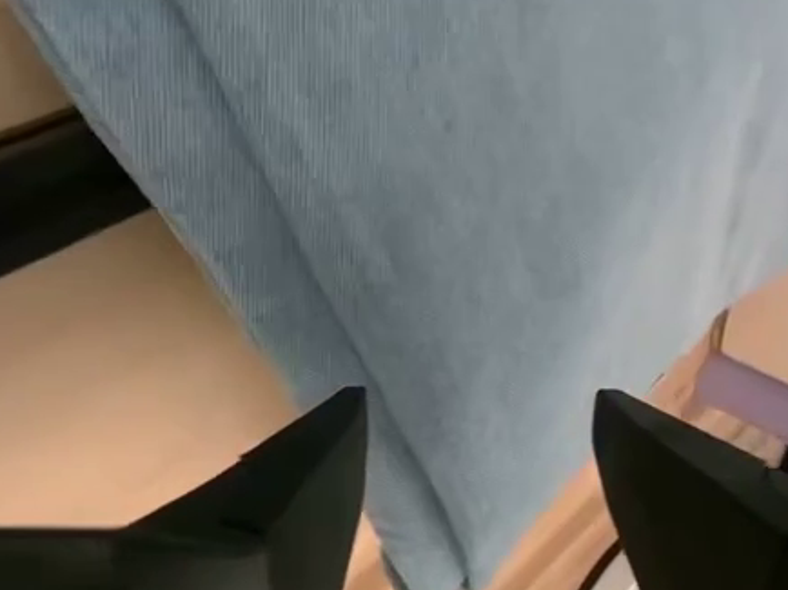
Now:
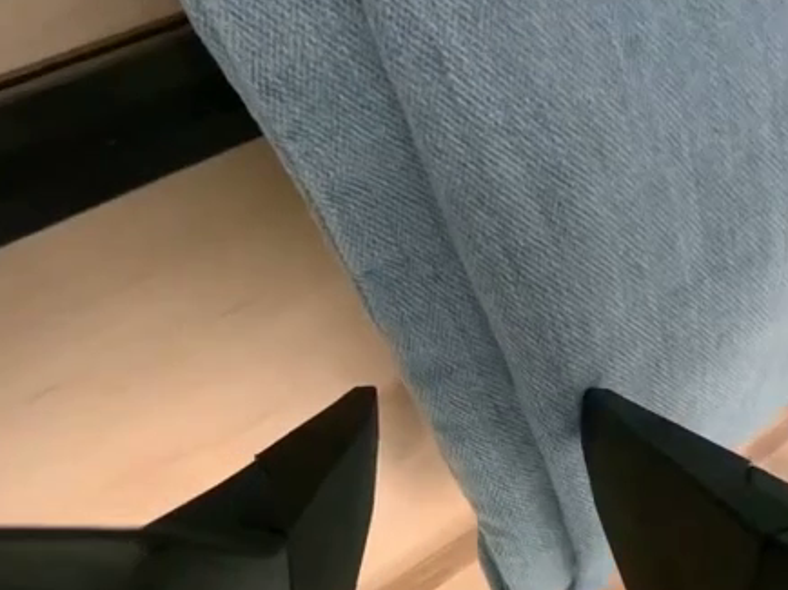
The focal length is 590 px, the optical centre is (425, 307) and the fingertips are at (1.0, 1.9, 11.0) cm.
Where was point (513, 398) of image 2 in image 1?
[387, 413]
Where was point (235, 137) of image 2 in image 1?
[123, 212]
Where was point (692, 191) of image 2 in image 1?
[511, 234]
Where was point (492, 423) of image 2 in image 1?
[373, 439]
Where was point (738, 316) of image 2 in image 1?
[566, 333]
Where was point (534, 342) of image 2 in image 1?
[398, 363]
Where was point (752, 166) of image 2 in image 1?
[558, 214]
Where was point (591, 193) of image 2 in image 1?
[429, 240]
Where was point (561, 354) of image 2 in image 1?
[422, 373]
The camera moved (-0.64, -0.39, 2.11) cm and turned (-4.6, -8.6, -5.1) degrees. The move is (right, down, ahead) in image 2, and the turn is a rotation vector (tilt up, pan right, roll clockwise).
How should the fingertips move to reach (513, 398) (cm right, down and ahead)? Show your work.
Match in image 1: (387, 413)
Lens distortion: small
With the camera's turn undone = (387, 413) rotated by (4.6, 8.6, 5.1) degrees = (468, 365)
Shift in x = 468 − 513 = -45 px
Pixels from centre = 468 − 425 = 43 px
Depth = (focal length × move right − pixels from centre × move ahead) / shift = (590 × (-0.64) − 43 × 2.11) / (-45) = (-377.6 − 90.73) / (-45) = -468.33 / (-45) = 10.4 cm
Right of the camera = (x − centre x) × depth / focal length = (513 − 425) × 10.4 / 590 = 1.6 cm
Down from the camera = (y − centre y) × depth / focal length = (398 − 307) × 10.4 / 590 = 1.6 cm
From the fingertips = (right, down, depth) − fingertips = (1.6, 1.6, 10.4) − (1.0, 1.9, 11.0) = (0.6, -0.3, -0.6) cm
Would closing now pinch that exact spot? yes
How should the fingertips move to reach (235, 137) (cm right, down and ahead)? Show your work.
Match in image 1: (123, 212)
Lens distortion: small
With the camera's turn undone = (123, 212) rotated by (4.6, 8.6, 5.1) degrees = (234, 148)
Shift in y = 148 − 137 = 11 px
Pixels from centre = 148 − 307 = -159 px
Depth = (focal length × move down − pixels from centre × move ahead) / shift = (590 × (-0.39) − (-159) × 2.11) / 11 = (-230.1 − (-335.49)) / 11 = 105.39 / 11 = 9.6 cm
Right of the camera = (x − centre x) × depth / focal length = (235 − 425) × 9.6 / 590 = -3.1 cm
Down from the camera = (y − centre y) × depth / focal length = (137 − 307) × 9.6 / 590 = -2.8 cm
From the fingertips = (right, down, depth) − fingertips = (-3.1, -2.8, 9.6) − (1.0, 1.9, 11.0) = (-4.1, -4.7, -1.4) cm
Would closing now pinch that exact spot? no
